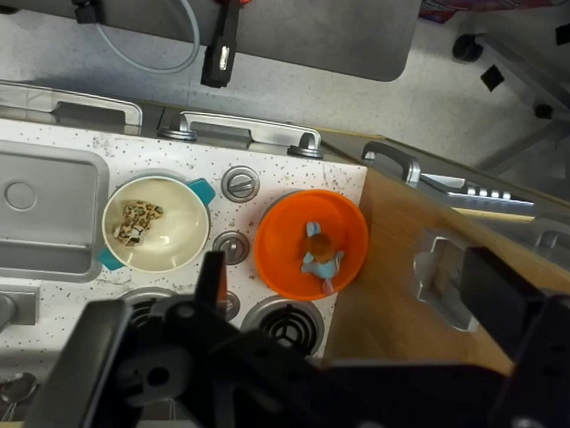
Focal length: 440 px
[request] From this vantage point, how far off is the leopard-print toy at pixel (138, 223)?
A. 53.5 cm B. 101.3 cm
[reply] A
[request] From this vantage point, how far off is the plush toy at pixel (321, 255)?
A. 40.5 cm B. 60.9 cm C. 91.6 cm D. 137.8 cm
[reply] B
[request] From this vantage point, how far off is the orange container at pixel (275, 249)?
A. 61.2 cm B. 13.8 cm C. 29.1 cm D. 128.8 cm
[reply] A
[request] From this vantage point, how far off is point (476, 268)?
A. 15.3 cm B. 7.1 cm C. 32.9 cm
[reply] A
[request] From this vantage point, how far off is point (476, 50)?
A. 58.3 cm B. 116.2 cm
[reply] B
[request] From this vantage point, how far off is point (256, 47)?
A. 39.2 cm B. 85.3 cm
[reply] A
